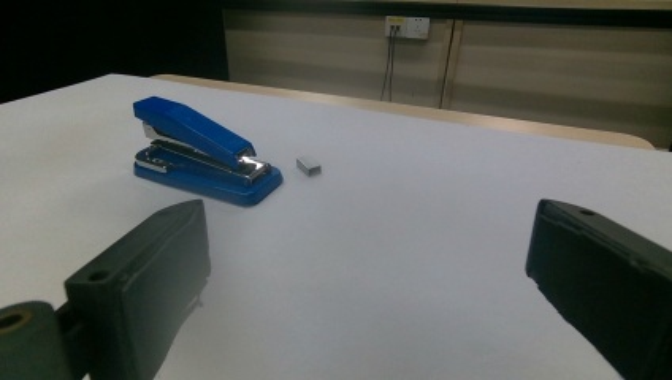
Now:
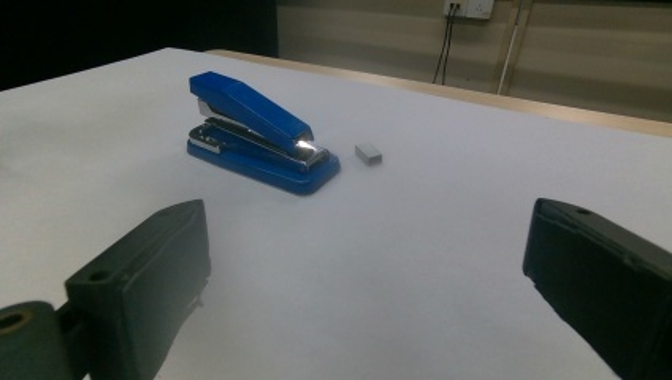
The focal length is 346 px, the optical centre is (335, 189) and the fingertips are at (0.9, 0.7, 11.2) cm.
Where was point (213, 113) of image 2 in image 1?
[158, 135]
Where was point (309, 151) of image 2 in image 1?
[252, 165]
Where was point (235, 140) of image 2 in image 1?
[181, 160]
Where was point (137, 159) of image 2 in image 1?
[81, 183]
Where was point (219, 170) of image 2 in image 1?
[166, 188]
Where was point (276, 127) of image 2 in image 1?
[219, 145]
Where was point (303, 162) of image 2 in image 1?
[246, 176]
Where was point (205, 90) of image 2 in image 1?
[149, 114]
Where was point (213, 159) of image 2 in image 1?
[160, 178]
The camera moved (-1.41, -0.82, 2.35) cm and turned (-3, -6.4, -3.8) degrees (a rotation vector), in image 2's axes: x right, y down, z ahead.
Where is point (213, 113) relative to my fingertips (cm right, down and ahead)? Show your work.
In image 1: (158, 135)
Lens distortion: small
Without the rotation = (158, 135) rotated by (3, 6.4, 3.8) degrees = (207, 109)
Shift in x = 207 - 213 = -6 px, too small to triangulate
Estimated depth ≈ 28.4 cm
Right of the camera = (x - centre x) · depth / focal length = (213 - 335) · 28.4 / 346 = -10.0 cm
Down from the camera = (y - centre y) · depth / focal length = (113 - 189) · 28.4 / 346 = -6.2 cm
Offset = (right, down, depth) - fingertips = (-10.0, -6.2, 28.4) - (0.9, 0.7, 11.2) = (-10.9, -6.9, 17.2) cm
Between the fingers? no
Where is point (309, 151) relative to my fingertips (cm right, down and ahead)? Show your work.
In image 1: (252, 165)
Lens distortion: small
Without the rotation = (252, 165) rotated by (3, 6.4, 3.8) degrees = (294, 143)
Shift in x = 294 - 309 = -15 px
Pixels from centre = 294 - 335 = -41 px
Depth = (focal length · move right - pixels from centre · move ahead) / shift = (346 · (-1.41) - (-41) · 2.35) / (-15) = (-487.86 - (-96.35)) / (-15) = -391.51 / (-15) = 26.1 cm
Right of the camera = (x - centre x) · depth / focal length = (309 - 335) · 26.1 / 346 = -2.0 cm
Down from the camera = (y - centre y) · depth / focal length = (151 - 189) · 26.1 / 346 = -2.9 cm
Offset = (right, down, depth) - fingertips = (-2.0, -2.9, 26.1) - (0.9, 0.7, 11.2) = (-2.9, -3.6, 14.9) cm
Between the fingers? no
